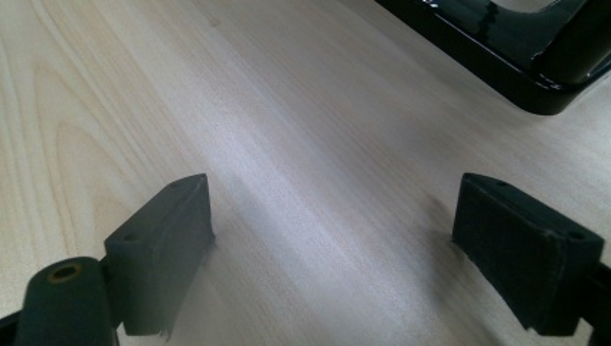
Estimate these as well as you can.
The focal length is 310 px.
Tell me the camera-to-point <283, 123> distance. 12.5 centimeters
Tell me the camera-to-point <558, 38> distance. 11.1 centimeters
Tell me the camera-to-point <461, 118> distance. 12.4 centimeters
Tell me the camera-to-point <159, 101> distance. 13.2 centimeters
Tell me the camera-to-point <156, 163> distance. 11.7 centimeters
